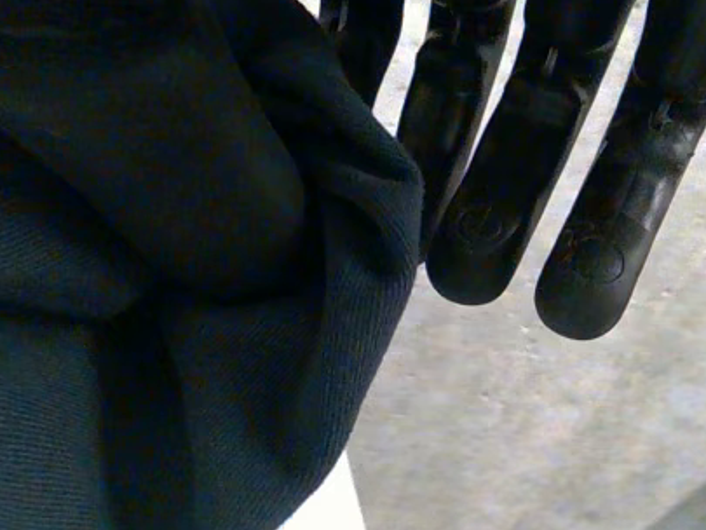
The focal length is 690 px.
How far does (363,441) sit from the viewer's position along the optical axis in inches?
31.13

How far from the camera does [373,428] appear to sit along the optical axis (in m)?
0.78

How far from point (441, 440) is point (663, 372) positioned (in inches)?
11.34

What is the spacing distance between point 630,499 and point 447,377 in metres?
0.41

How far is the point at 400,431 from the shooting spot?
2.598 ft

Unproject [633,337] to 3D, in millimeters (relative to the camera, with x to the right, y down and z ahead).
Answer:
(328, 85, 789)

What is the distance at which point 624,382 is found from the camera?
32.47 inches

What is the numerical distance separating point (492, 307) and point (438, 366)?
9.0 cm

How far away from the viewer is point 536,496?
90.4cm

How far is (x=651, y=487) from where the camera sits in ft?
3.10

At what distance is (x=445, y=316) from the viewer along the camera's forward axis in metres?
0.71

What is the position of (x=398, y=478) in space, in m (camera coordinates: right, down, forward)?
(0.056, 0.265, 0.834)

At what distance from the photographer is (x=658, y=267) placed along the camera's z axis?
0.74 metres

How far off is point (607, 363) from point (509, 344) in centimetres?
14.1

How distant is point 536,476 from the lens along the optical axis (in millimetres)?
882

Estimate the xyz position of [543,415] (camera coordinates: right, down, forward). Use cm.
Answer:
(23.3, 18.5, 82.3)
